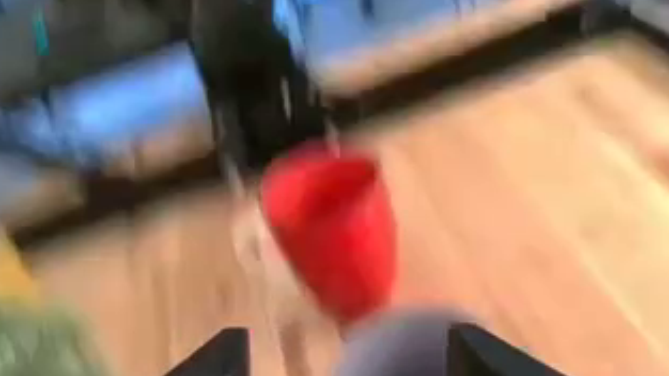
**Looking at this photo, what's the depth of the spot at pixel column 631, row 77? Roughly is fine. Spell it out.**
six hundred sixty-three millimetres

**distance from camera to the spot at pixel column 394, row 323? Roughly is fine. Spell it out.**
three hundred sixty-eight millimetres

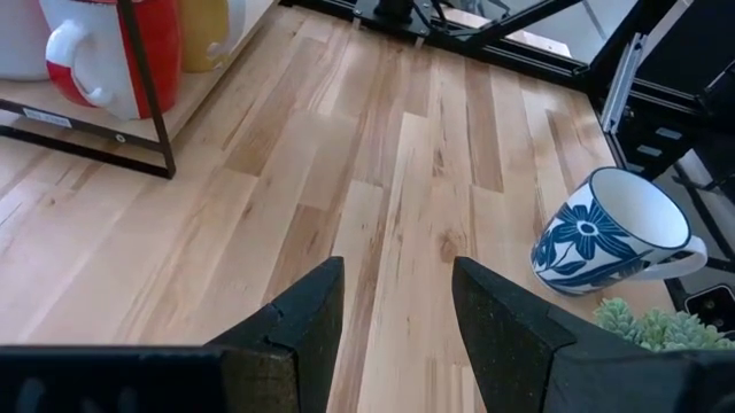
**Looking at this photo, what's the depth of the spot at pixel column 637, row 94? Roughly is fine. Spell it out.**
six hundred forty-two millimetres

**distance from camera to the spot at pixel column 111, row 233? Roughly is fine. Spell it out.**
two hundred ninety-seven millimetres

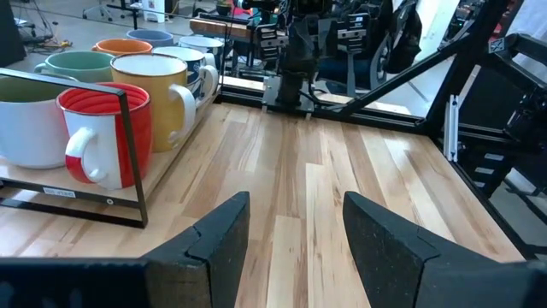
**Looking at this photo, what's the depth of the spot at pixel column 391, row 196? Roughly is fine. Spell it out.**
four hundred sixty-nine millimetres

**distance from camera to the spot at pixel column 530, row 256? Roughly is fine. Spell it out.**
three hundred ninety-three millimetres

